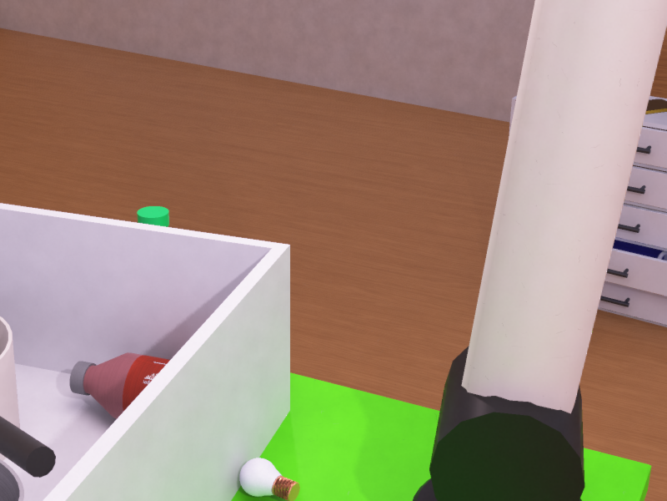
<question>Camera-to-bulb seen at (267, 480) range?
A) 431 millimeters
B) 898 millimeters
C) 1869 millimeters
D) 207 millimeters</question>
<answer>B</answer>
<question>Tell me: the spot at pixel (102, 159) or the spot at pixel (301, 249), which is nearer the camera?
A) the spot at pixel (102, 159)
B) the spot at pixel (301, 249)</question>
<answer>B</answer>
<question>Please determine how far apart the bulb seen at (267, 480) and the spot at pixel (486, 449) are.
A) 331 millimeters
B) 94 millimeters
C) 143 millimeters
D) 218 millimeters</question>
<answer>D</answer>
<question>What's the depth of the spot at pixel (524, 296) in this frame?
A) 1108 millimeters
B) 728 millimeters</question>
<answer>B</answer>
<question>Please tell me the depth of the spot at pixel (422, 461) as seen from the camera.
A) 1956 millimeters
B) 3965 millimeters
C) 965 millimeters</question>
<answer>C</answer>
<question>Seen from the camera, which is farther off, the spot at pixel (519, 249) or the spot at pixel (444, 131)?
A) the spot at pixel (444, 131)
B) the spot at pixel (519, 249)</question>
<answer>A</answer>
